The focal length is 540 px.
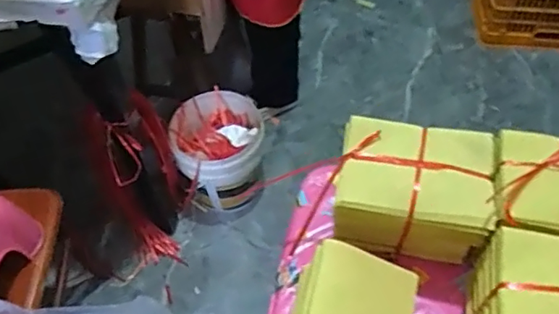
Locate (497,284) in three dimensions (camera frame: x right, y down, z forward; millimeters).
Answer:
(213, 125, 530)

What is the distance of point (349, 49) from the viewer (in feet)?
6.116

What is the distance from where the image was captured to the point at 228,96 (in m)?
1.474

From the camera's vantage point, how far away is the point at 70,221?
1623 mm

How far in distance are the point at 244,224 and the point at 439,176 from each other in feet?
3.545

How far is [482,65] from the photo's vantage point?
5.949ft

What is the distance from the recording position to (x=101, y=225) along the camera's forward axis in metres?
1.583

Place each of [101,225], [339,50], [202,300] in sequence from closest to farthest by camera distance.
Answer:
[202,300] → [101,225] → [339,50]

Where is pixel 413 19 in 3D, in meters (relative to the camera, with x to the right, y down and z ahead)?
(0.473, -0.483, 1.912)

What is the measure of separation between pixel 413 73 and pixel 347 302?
4.336ft

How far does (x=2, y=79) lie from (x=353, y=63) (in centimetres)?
107.7

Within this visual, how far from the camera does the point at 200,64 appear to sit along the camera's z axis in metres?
1.785

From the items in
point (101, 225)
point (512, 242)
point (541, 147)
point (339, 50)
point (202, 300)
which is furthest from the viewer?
point (339, 50)

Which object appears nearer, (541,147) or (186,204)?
(541,147)

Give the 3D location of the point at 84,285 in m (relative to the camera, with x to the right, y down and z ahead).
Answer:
(-0.524, 0.345, 1.460)

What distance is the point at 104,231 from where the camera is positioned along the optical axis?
5.173 ft

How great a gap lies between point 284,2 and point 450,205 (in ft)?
3.279

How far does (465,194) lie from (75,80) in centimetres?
132.0

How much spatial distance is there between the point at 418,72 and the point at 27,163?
1265 millimetres

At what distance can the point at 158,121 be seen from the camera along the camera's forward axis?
1.364 m

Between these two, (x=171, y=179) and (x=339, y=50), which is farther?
(x=339, y=50)

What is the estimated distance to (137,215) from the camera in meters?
1.550

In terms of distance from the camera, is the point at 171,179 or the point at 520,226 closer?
the point at 520,226
